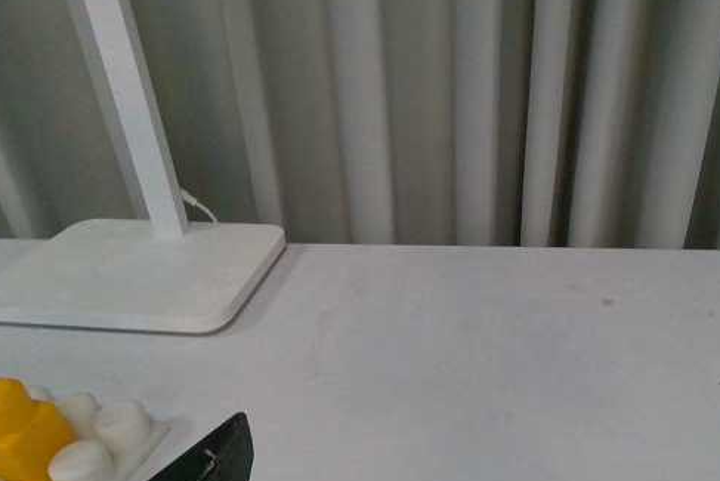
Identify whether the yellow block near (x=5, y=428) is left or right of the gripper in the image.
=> left
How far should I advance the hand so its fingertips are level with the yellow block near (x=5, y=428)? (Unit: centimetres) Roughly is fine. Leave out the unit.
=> 12
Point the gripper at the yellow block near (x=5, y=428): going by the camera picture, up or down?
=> down
